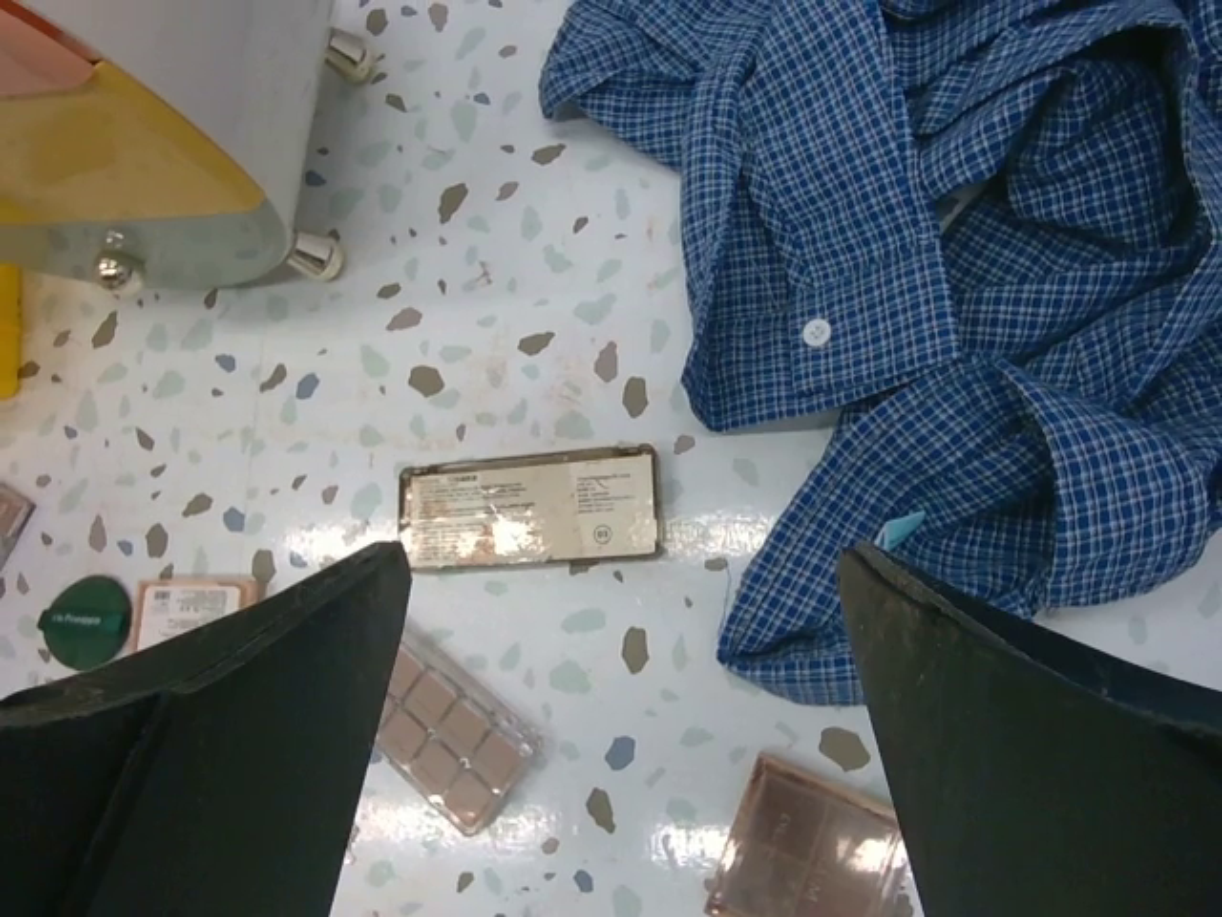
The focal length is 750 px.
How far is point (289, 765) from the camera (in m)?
0.10
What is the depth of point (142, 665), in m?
0.09
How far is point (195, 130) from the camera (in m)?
0.28
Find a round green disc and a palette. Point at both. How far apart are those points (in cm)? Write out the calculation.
Round green disc: at (86, 621), depth ≈ 39.9 cm
Palette: at (447, 734), depth ≈ 34.2 cm
Difference in the image plane ≈ 21.2 cm
Depth difference = 39.9 − 34.2 = 5.7 cm
Distance = √(difference in the image plane² + depth difference²) = √(21.2² + 5.7²) = 22.0 cm
